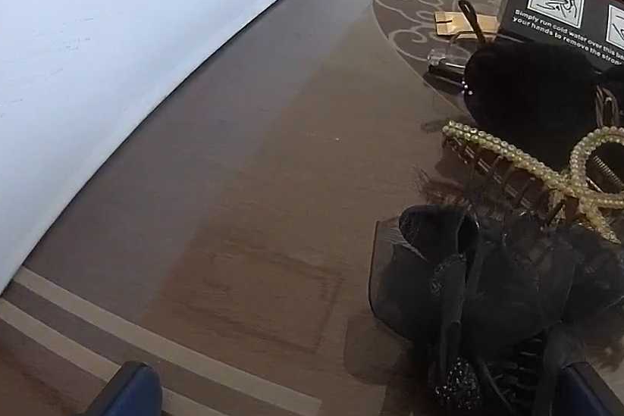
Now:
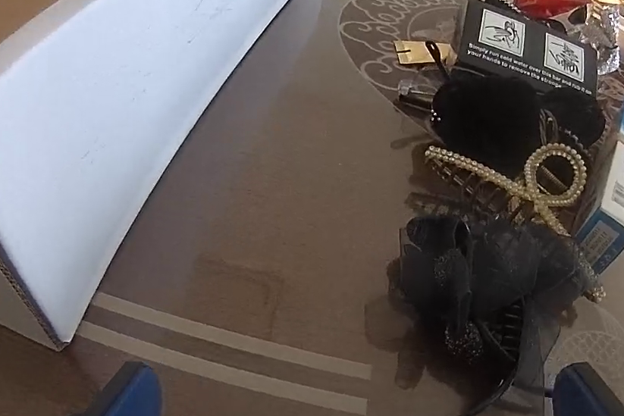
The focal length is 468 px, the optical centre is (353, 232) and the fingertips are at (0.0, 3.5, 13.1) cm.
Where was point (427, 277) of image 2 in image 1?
[420, 291]
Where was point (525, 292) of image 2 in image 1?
[551, 320]
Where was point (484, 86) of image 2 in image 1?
[527, 53]
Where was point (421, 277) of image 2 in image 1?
[413, 289]
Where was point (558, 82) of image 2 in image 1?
[622, 61]
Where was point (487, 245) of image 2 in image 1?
[505, 251]
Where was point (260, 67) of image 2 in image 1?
[272, 32]
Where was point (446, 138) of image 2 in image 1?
[477, 115]
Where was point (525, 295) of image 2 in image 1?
[551, 324]
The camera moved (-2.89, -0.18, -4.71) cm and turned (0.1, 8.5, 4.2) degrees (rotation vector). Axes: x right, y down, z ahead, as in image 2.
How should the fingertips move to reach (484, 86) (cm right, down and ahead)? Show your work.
Match in image 1: (527, 53)
Lens distortion: too large to triangulate
Depth by eye ≈ 23.2 cm
Right of the camera ≈ 6.9 cm
Down from the camera ≈ -7.8 cm
From the fingertips = (right, down, depth) − fingertips = (6.9, -7.8, 23.2) − (0.0, 3.5, 13.1) = (6.9, -11.3, 10.1) cm
Between the fingers? no
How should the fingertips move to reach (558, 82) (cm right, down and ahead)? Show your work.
Match in image 1: (622, 61)
Lens distortion: too large to triangulate
Depth by eye ≈ 27.2 cm
Right of the camera ≈ 13.3 cm
Down from the camera ≈ -9.7 cm
From the fingertips = (right, down, depth) − fingertips = (13.3, -9.7, 27.2) − (0.0, 3.5, 13.1) = (13.3, -13.2, 14.1) cm
Between the fingers? no
